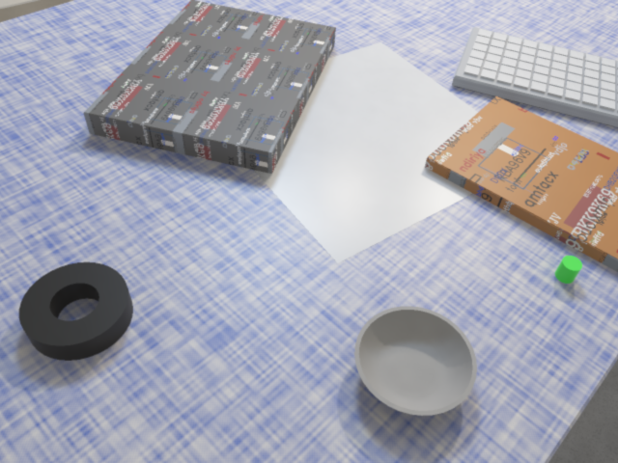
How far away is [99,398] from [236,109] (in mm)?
294

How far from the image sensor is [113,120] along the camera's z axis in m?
0.532

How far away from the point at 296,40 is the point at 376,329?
38.2 cm

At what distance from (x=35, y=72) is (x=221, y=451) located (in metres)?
0.471

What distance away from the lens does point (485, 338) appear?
1.360 feet

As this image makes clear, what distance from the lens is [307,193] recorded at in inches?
20.15

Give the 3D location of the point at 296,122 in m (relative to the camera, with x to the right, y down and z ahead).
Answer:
(-0.012, -0.112, 0.579)

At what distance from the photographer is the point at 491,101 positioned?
1.984 ft

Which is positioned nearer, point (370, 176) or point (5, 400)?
point (5, 400)

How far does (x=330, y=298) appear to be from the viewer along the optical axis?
43.4 cm

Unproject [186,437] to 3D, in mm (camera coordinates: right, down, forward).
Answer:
(-76, 129, 358)

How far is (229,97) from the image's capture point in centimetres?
56.2

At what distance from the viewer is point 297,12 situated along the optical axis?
2.446ft

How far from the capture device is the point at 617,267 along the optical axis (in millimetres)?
461

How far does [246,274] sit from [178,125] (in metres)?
0.170

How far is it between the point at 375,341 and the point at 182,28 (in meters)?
0.441

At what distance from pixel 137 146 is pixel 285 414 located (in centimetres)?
30.4

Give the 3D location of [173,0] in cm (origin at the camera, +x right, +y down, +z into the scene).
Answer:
(-17.6, -30.1, 74.8)

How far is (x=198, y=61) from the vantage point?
0.605 metres
